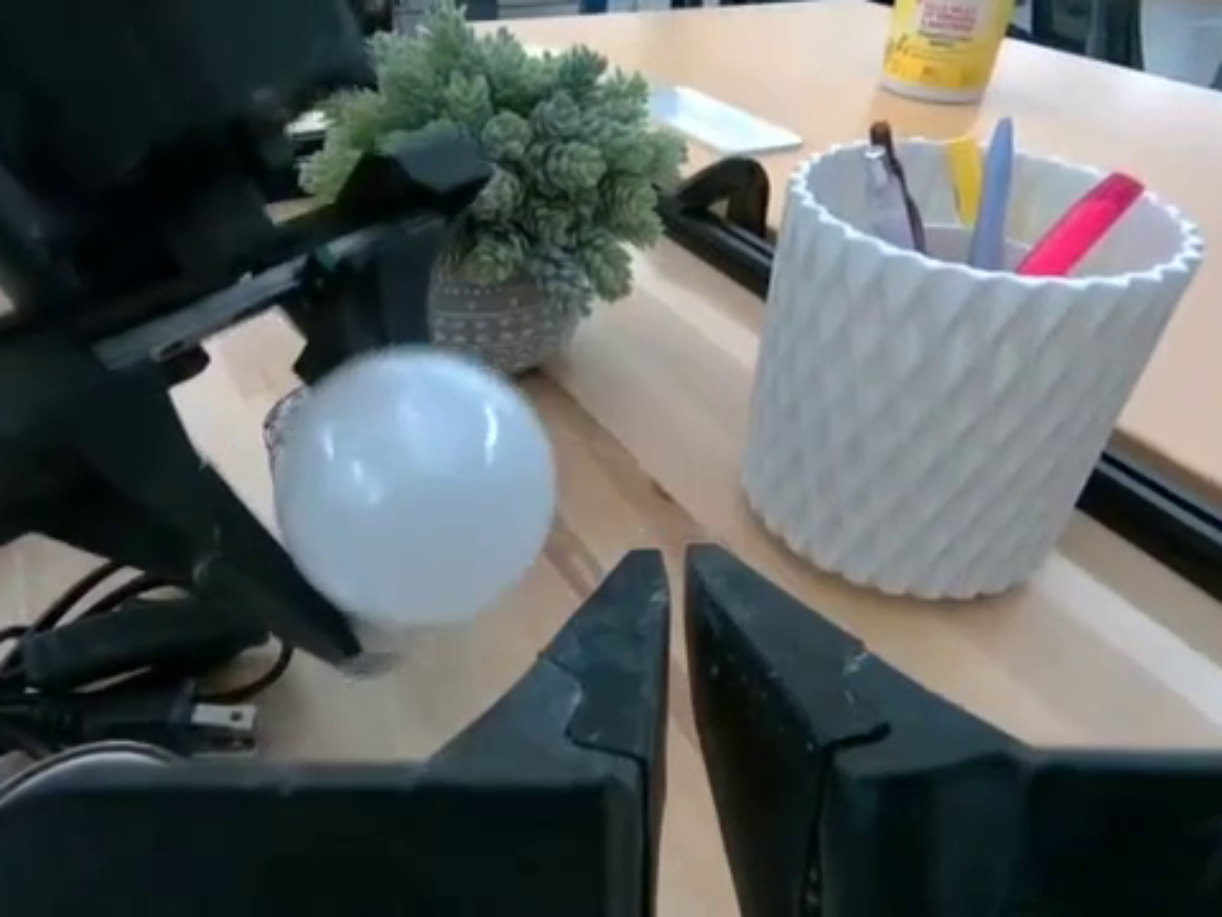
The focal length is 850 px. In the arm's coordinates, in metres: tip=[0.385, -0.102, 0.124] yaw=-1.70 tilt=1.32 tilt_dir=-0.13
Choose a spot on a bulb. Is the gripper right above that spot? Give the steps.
Bulb: pixel (413, 454)
Going straight down, the gripper lands: below the picture
Error right in the picture ≈ -0.047 m
Error up in the picture ≈ 0.054 m
Picture right, in the arm's axes = (cos(yaw), sin(yaw)) = (cos(-1.70), sin(-1.70)) = (-0.129, -0.992)
Picture up, in the arm's axes = (-sin(yaw), cos(yaw)) = (0.992, -0.129)
Move = error right × picture right + error up × picture up = -0.047 × (-0.129, -0.992) + 0.054 × (0.992, -0.129) = (0.060, 0.040) m
New position = tip + move = (0.385, -0.102) + (0.060, 0.040) = (0.445, -0.062) m
Distance to move = √(0.060² + 0.040²) = 0.072 m
Lined up (within 0.02 m)? 0.072 ≥ 0.02, so no
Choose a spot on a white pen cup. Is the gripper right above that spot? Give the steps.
White pen cup: pixel (945, 370)
Going straight down, the gripper lands: below the picture
Error right in the picture ≈ 0.079 m
Error up in the picture ≈ 0.115 m
Picture right, in the arm's axes = (cos(yaw), sin(yaw)) = (cos(-1.70), sin(-1.70)) = (-0.129, -0.992)
Picture up, in the arm's axes = (-sin(yaw), cos(yaw)) = (0.992, -0.129)
Move = error right × picture right + error up × picture up = 0.079 × (-0.129, -0.992) + 0.115 × (0.992, -0.129) = (0.104, -0.093) m
New position = tip + move = (0.385, -0.102) + (0.104, -0.093) = (0.489, -0.195) m
Distance to move = √(0.104² + (-0.093)²) = 0.140 m
Lined up (within 0.02 m)? 0.140 ≥ 0.02, so no
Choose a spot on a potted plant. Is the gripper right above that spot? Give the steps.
Potted plant: pixel (551, 110)
Going straight down, the gripper lands: below the picture
Error right in the picture ≈ -0.031 m
Error up in the picture ≈ 0.242 m
Picture right, in the arm's axes = (cos(yaw), sin(yaw)) = (cos(-1.70), sin(-1.70)) = (-0.129, -0.992)
Picture up, in the arm's axes = (-sin(yaw), cos(yaw)) = (0.992, -0.129)
Move = error right × picture right + error up × picture up = -0.031 × (-0.129, -0.992) + 0.242 × (0.992, -0.129) = (0.244, 0.000) m
New position = tip + move = (0.385, -0.102) + (0.244, 0.000) = (0.629, -0.102) m
Distance to move = √(0.244² + 0.000²) = 0.244 m
Lined up (within 0.02 m)? 0.244 ≥ 0.02, so no
